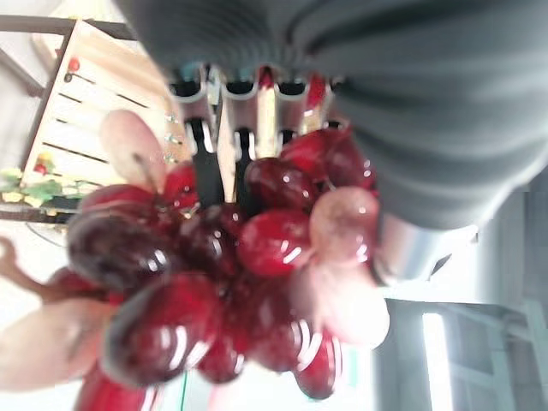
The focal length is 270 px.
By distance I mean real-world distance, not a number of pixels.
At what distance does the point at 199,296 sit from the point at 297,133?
0.352ft

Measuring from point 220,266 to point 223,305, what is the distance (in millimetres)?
15

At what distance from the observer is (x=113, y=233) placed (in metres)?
0.11

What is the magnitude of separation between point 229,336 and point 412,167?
8.8 centimetres

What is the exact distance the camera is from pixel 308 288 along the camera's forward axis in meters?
0.10

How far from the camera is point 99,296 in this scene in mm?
117

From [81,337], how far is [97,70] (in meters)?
1.16

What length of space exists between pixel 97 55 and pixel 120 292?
1106 mm

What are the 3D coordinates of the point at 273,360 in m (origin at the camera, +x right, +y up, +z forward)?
(-0.002, -0.048, 0.093)

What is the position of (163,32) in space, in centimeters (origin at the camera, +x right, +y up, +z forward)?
(-3.3, 5.3, 7.6)

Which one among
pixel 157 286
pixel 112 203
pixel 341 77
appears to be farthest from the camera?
pixel 112 203

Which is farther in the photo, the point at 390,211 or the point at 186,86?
the point at 186,86

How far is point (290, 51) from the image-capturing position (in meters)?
0.06

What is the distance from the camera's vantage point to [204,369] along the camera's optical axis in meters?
0.10

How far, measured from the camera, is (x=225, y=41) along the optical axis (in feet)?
0.23

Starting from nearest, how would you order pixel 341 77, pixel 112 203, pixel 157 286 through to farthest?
pixel 341 77
pixel 157 286
pixel 112 203

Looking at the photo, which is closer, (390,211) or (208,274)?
(390,211)

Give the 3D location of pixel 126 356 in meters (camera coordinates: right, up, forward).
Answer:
(-0.044, -0.039, 0.076)

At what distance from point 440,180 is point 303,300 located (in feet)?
0.20

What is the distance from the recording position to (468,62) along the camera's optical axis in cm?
4.6

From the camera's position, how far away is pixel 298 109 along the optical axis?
0.15 m

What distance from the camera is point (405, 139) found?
0.06m

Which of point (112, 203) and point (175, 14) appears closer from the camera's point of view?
point (175, 14)
